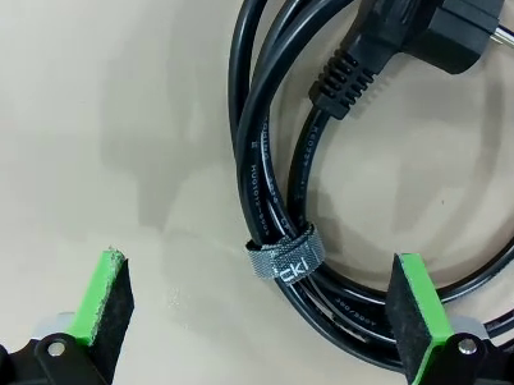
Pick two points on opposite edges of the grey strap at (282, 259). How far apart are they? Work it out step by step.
Physical span ≈ 2.4 cm
Opposite edges: (254, 269), (322, 246)
Span in pixels = √((322 − 254)² + (269 − 246)²) = 72 px
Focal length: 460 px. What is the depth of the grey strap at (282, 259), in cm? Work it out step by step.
Distance = focal length × physical span / span in pixels = 460 × 2.4 / 72 = 15.3 cm
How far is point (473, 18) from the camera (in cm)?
11.6
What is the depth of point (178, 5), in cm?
14.8
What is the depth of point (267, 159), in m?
0.14
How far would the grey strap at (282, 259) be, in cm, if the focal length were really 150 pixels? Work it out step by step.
Distance = focal length × physical span / span in pixels = 150 × 2.4 / 72 = 5.0 cm
